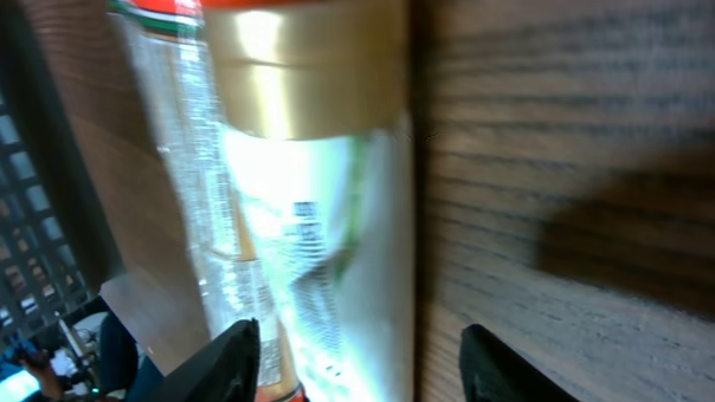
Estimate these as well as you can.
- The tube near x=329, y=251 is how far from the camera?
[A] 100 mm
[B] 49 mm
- A
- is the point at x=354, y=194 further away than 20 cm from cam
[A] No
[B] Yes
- A
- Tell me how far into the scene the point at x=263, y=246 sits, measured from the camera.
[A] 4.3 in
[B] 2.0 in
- A
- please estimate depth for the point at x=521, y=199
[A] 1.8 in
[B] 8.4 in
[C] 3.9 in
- C
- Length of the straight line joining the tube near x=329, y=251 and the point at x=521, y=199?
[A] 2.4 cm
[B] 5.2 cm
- B
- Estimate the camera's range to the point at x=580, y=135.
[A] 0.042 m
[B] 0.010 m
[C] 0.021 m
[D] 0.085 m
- D
